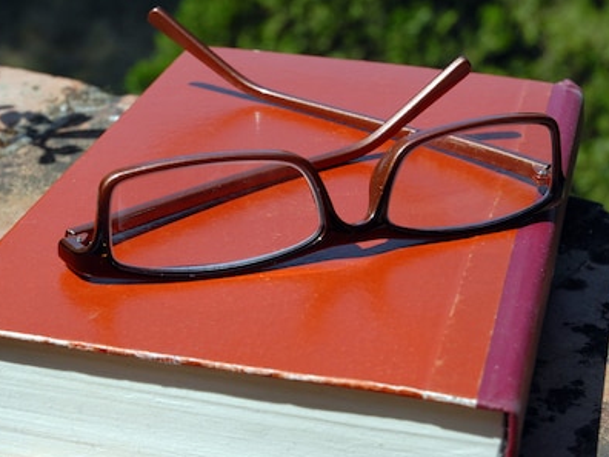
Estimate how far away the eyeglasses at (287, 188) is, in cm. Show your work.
Endpoints: (59, 254), (559, 131)
Real span: about 13.0 cm
Apparent span = sqrt((559 - 59)^2 + (254 - 131)^2) = 515 px
Focal length: about 2330 px
Distance = focal length * real span / apparent span = 2330 * 13.0 / 515 = 58.8 cm
